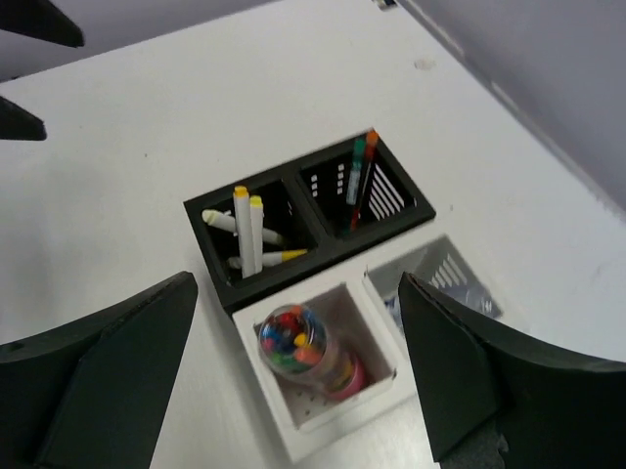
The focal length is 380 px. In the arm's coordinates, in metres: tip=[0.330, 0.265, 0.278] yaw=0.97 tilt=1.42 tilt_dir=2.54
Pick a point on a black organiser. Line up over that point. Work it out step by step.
Black organiser: at (300, 191)
Spot straight below the gripper: (303, 353)
Offset right in the picture ≈ -0.006 m
Offset up in the picture ≈ 0.144 m
Picture right, in the arm's axes = (cos(yaw), sin(yaw)) = (cos(0.97), sin(0.97)) = (0.565, 0.825)
Picture up, in the arm's axes = (-sin(yaw), cos(yaw)) = (-0.825, 0.565)
Move = offset right × picture right + offset up × picture up = -0.006 × (0.565, 0.825) + 0.144 × (-0.825, 0.565) = (-0.122, 0.076) m
Goal = tip + move = (0.330, 0.265) + (-0.122, 0.076) = (0.208, 0.341) m
Distance to move = √((-0.122)² + 0.076²) = 0.144 m
Lined up to begin with (within 0.02 m)? 0.144 ≥ 0.02, so no
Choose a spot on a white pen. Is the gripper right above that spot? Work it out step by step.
White pen: at (213, 219)
Spot straight below the gripper: (303, 353)
Offset right in the picture ≈ -0.079 m
Offset up in the picture ≈ 0.117 m
Picture right, in the arm's axes = (cos(yaw), sin(yaw)) = (cos(0.97), sin(0.97)) = (0.565, 0.825)
Picture up, in the arm's axes = (-sin(yaw), cos(yaw)) = (-0.825, 0.565)
Move = offset right × picture right + offset up × picture up = -0.079 × (0.565, 0.825) + 0.117 × (-0.825, 0.565) = (-0.141, 0.001) m
Goal = tip + move = (0.330, 0.265) + (-0.141, 0.001) = (0.189, 0.266) m
Distance to move = √((-0.141)² + 0.001²) = 0.141 m
Lined up (within 0.02 m)? 0.141 ≥ 0.02, so no
